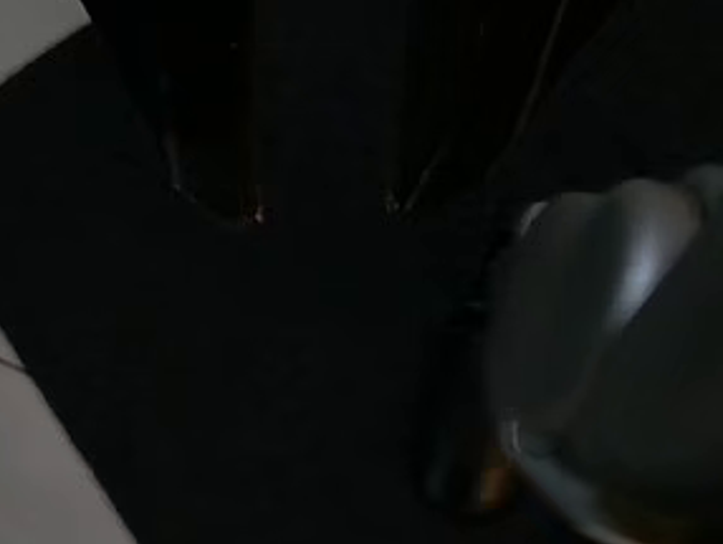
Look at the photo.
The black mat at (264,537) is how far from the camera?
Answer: 64.2 centimeters
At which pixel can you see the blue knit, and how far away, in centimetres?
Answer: I'd need a view that shows the blue knit, and this one doesn't.
